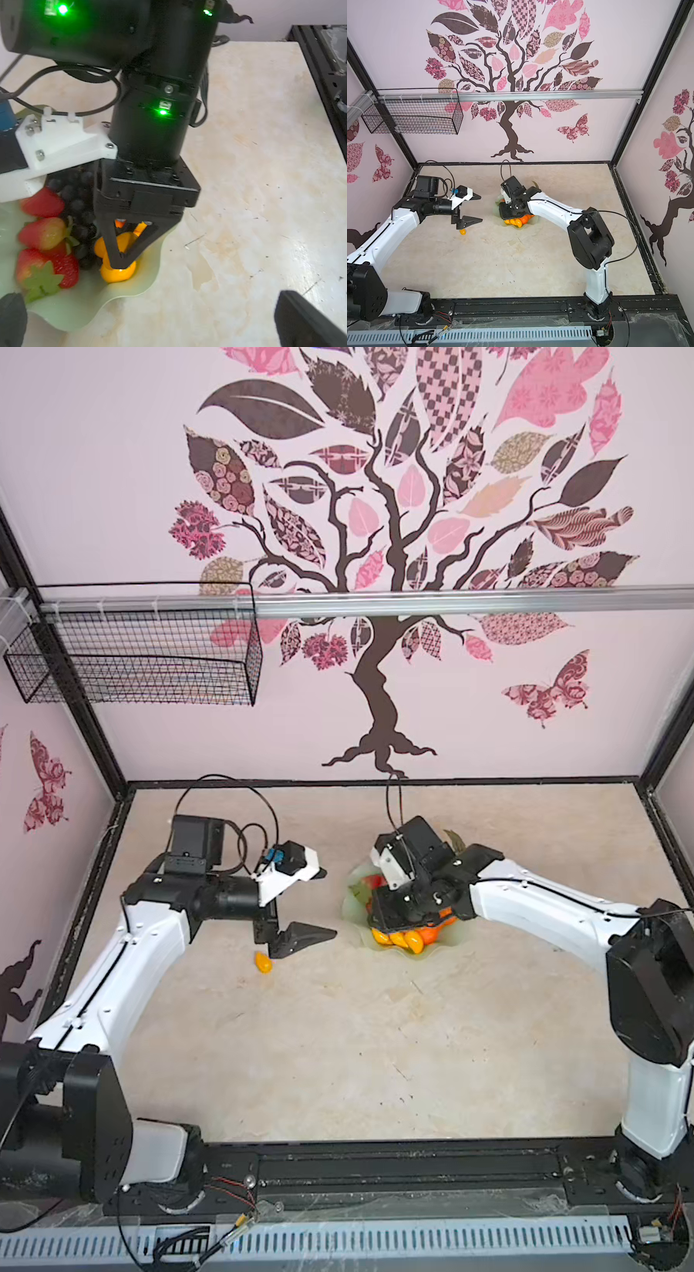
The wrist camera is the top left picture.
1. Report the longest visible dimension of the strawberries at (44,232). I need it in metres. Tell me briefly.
The maximum extent of the strawberries at (44,232) is roughly 0.061 m.
